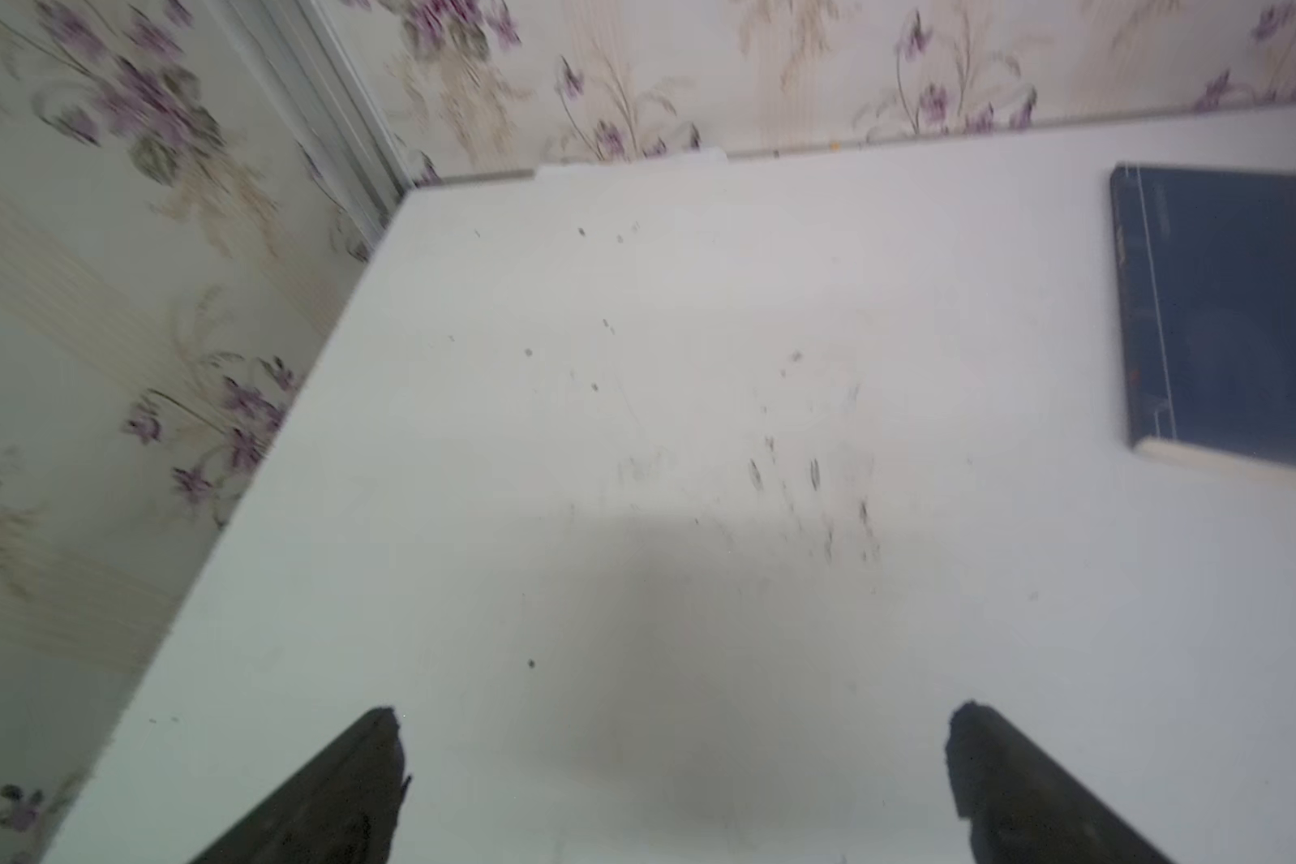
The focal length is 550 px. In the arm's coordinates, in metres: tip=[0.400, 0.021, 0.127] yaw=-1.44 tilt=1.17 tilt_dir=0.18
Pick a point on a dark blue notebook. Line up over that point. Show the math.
Dark blue notebook: at (1270, 324)
Going straight down, the gripper lands at: (730, 814)
Offset right in the image ≈ 0.241 m
Offset up in the image ≈ 0.157 m
Image right, in the arm's axes = (cos(yaw), sin(yaw)) = (cos(-1.44), sin(-1.44)) = (0.130, -0.991)
Image up, in the arm's axes = (-sin(yaw), cos(yaw)) = (0.991, 0.130)
Move = offset right · image right + offset up · image up = 0.241 · (0.130, -0.991) + 0.157 · (0.991, 0.130) = (0.187, -0.218) m
New position = tip + move = (0.400, 0.021) + (0.187, -0.218) = (0.587, -0.197) m
Length of the move = √(0.187² + (-0.218)²) = 0.287 m
Lined up already (within 0.02 m)? 0.287 ≥ 0.02, so no
